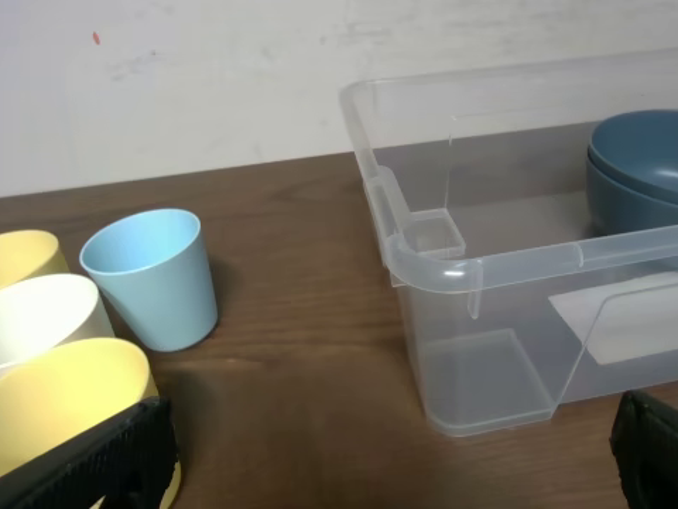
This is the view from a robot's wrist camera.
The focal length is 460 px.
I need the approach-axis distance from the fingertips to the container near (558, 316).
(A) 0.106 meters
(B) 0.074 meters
A
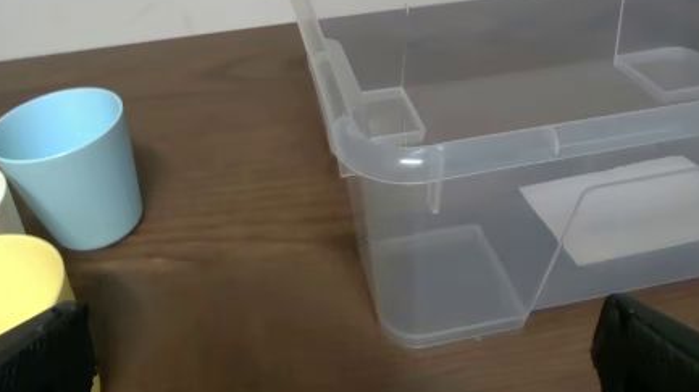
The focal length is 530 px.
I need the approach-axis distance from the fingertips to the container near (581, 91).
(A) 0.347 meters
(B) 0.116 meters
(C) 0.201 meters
A
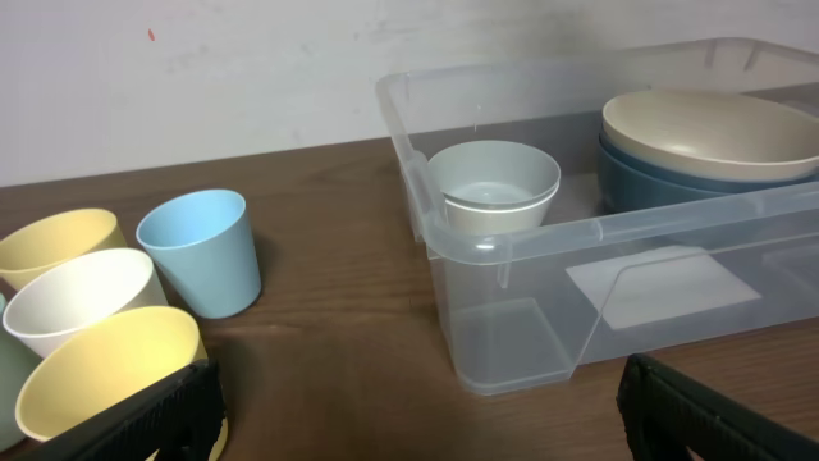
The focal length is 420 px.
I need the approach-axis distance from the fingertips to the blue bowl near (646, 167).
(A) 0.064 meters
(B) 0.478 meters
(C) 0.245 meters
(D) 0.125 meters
C
